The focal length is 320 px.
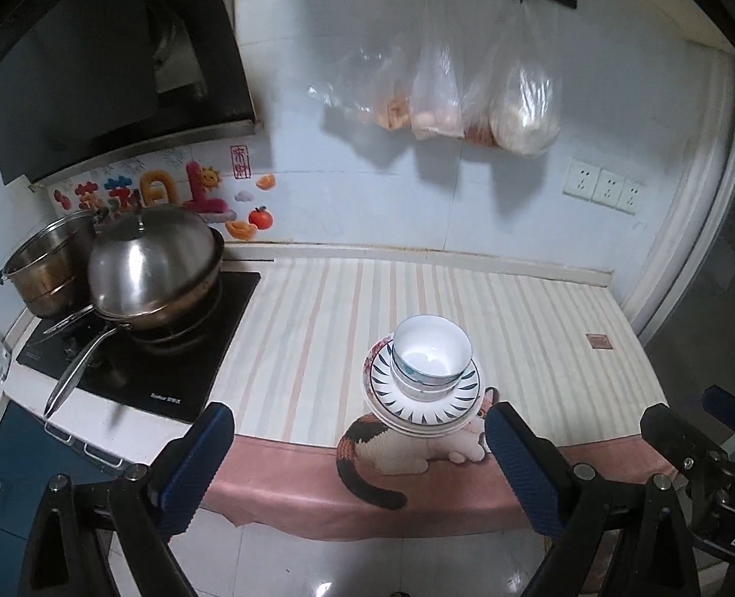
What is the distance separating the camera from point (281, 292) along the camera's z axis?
2.247 ft

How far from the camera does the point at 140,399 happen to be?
17.68 inches

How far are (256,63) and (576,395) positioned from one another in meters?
0.884

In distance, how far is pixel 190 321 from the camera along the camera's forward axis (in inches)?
20.45

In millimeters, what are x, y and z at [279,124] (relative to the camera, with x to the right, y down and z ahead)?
(-172, -352, 554)

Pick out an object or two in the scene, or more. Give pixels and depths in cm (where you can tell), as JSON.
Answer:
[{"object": "lidded wok", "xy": [153, 272], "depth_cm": 43.2}, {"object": "steel pot", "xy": [44, 267]}]

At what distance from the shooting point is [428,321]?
47.6cm

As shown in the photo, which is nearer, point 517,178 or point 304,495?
point 304,495

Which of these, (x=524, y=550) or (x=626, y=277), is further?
(x=524, y=550)

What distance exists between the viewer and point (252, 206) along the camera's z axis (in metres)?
0.687

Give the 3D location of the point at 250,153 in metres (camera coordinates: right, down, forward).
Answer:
(-0.246, -0.312, 0.596)

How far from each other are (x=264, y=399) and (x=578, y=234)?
80.7cm

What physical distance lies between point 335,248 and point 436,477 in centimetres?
54.5

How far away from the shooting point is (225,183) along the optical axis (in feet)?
2.113

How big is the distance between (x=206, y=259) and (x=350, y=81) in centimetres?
39.4

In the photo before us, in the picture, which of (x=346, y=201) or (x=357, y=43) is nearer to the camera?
(x=357, y=43)

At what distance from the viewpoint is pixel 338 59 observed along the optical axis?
1.364 ft

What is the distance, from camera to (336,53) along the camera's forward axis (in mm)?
451
